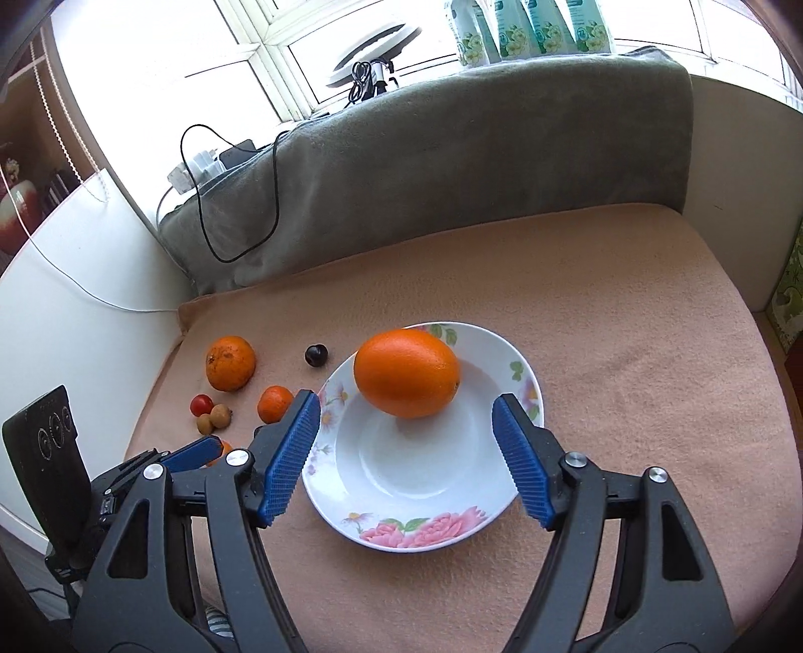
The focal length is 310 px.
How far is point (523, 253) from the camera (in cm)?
30.6
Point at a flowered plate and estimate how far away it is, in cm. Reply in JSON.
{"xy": [402, 486], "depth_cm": 19.8}
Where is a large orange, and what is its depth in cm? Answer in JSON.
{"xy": [405, 372], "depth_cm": 20.1}
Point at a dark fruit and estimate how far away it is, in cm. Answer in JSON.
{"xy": [316, 356], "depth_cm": 31.1}
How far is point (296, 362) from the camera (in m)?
0.339
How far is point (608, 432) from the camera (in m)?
0.166
